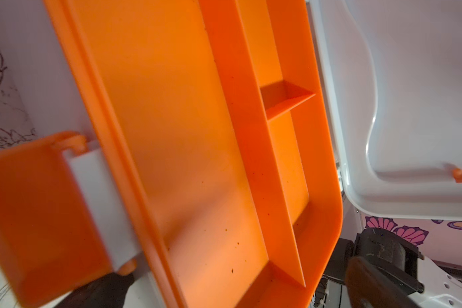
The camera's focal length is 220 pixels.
**For alignment with the lid at pixel (x=441, y=27), what lateral step should the arm take?
A) left: 5 inches
B) right: 5 inches**
B

**how far forward along the approach axis is the lid at pixel (x=441, y=27) relative to the finger tips
A) 4 inches
B) 2 inches**
A

**What vertical correction in the tool frame aligns the tool tip with the lid at pixel (x=441, y=27)?
A) down: 3 inches
B) up: 3 inches**
B

